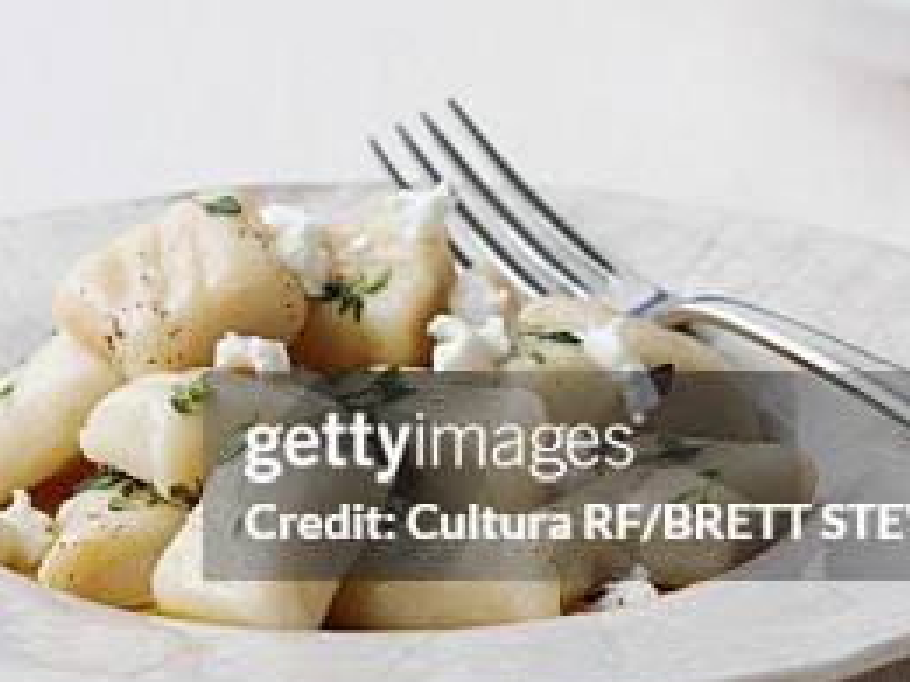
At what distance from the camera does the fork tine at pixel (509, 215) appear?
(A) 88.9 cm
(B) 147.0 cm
(A)
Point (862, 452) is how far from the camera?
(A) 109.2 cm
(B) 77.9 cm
(B)
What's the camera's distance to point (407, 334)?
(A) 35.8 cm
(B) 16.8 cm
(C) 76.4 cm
(C)
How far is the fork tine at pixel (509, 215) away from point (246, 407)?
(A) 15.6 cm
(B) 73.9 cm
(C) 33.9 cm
(A)
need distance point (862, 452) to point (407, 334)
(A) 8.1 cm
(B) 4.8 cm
(A)
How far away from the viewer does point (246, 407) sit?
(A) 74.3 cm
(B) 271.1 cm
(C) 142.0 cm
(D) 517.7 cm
(A)
